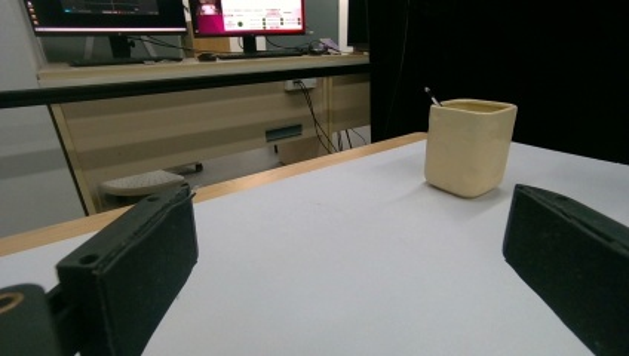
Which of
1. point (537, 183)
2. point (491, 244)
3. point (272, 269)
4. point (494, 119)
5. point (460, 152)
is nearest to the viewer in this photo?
point (272, 269)

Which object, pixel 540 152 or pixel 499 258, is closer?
pixel 499 258

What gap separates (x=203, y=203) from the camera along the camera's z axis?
0.41 meters

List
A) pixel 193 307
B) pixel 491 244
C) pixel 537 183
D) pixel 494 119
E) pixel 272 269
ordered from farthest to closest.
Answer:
pixel 537 183
pixel 494 119
pixel 491 244
pixel 272 269
pixel 193 307

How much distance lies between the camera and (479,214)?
14.52 inches

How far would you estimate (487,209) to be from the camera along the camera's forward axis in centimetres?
37.8

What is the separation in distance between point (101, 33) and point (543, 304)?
5.805 ft

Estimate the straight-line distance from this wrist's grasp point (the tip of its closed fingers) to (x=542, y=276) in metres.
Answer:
0.06

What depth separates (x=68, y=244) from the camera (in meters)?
0.33

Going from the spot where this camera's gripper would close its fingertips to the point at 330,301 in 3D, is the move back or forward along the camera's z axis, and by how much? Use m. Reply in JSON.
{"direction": "forward", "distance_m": 0.139}

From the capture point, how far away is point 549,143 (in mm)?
913

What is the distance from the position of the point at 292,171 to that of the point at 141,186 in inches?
56.43

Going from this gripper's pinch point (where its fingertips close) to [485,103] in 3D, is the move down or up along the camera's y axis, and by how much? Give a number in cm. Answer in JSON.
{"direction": "up", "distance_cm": 10.6}

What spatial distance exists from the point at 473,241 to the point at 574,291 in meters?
0.27

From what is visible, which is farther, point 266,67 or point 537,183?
point 266,67

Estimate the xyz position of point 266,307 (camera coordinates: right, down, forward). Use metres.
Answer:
(-0.038, 0.100, 0.248)

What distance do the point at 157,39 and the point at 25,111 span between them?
838 mm

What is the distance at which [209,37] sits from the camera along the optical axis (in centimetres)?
163.2

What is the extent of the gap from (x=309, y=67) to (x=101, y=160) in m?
0.88

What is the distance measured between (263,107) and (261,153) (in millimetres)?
919

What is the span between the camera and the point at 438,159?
1.350 ft

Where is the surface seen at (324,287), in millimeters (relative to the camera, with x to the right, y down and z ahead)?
(8, 90, 267)

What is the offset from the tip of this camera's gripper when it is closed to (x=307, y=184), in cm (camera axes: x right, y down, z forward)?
(-2.0, 0.2, 34.9)

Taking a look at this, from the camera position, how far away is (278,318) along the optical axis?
0.781 feet

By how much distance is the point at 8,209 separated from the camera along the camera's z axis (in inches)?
43.06

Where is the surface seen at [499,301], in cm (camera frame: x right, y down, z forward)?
(14.2, 9.5, 24.6)

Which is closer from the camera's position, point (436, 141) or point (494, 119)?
point (494, 119)
